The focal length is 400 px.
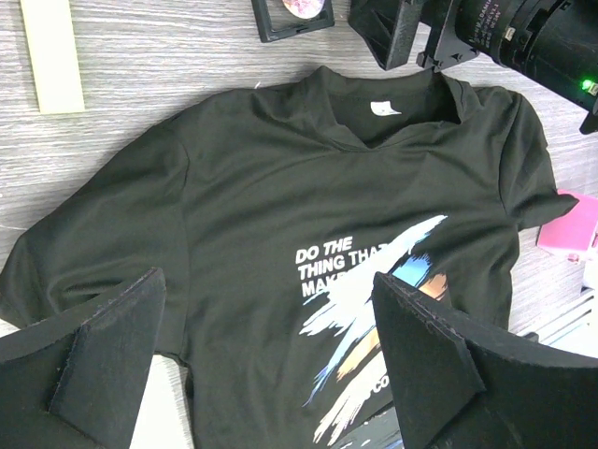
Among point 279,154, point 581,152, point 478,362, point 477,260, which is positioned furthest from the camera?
point 581,152

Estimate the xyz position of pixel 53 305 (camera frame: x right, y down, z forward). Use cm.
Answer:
(-14.7, 4.8, 23.1)

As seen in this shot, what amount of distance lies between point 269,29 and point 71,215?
198mm

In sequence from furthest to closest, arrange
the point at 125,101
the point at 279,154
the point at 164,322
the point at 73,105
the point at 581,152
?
1. the point at 581,152
2. the point at 279,154
3. the point at 164,322
4. the point at 125,101
5. the point at 73,105

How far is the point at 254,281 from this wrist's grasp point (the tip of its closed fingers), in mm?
207

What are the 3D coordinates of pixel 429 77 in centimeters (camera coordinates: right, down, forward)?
(13.5, -15.3, 42.7)

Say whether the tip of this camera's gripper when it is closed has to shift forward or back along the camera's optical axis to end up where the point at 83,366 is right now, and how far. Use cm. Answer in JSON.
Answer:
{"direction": "back", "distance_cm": 6.5}

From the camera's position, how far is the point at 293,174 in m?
0.356

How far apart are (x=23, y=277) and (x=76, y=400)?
0.610 feet

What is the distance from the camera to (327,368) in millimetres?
415

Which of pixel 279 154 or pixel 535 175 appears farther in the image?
pixel 535 175

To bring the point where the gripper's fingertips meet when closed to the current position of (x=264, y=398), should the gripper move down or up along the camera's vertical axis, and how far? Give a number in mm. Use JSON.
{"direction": "down", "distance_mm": 140}

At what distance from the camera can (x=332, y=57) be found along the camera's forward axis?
1.171 ft

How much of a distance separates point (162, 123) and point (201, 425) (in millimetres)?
251

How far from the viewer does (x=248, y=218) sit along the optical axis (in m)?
0.337

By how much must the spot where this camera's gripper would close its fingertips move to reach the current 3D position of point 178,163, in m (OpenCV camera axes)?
(-0.069, -0.060, 0.120)

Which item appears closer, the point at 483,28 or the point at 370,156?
the point at 483,28

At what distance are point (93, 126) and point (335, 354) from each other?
0.309m

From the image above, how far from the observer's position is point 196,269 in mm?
314

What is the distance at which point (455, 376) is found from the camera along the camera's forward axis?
0.084 meters

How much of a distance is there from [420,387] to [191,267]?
23.7cm

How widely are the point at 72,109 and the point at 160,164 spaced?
0.062m

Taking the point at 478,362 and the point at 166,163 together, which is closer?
the point at 478,362

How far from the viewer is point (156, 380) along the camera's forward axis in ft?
1.076

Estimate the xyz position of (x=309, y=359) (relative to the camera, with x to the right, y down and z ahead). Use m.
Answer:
(0.010, 0.131, 0.392)

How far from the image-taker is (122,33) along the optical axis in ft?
0.853

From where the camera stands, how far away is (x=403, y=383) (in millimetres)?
116
